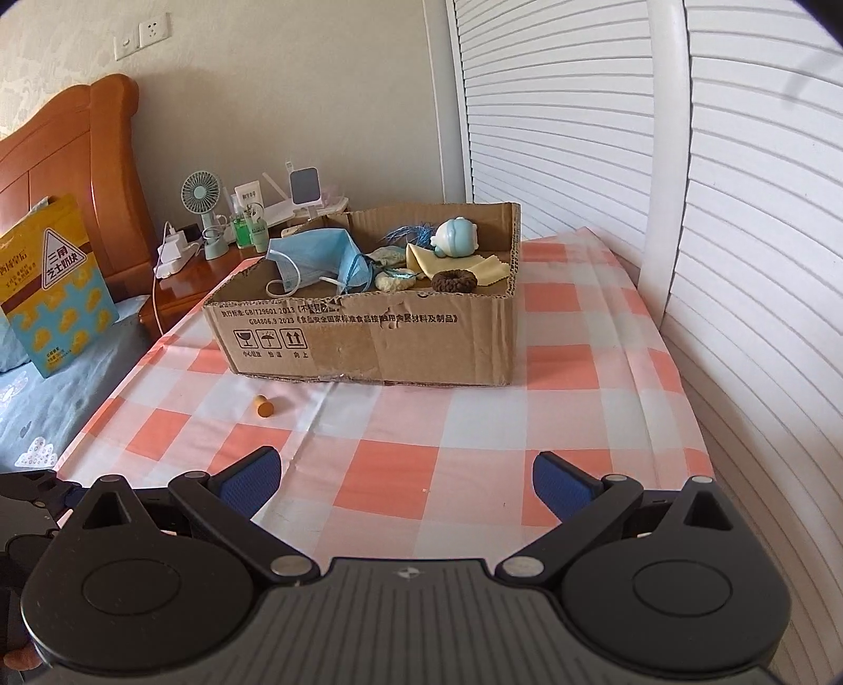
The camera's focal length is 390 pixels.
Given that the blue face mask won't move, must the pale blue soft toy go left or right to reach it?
left
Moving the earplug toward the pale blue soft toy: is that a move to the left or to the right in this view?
right
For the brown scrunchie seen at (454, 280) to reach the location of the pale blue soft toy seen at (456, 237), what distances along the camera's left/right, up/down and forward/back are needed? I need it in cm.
1 centimeter to the right, 7 centimeters up, 8 centimeters forward
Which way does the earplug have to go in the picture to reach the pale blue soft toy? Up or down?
up
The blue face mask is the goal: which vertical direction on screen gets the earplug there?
up
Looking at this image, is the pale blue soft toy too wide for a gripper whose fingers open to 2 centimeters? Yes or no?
yes
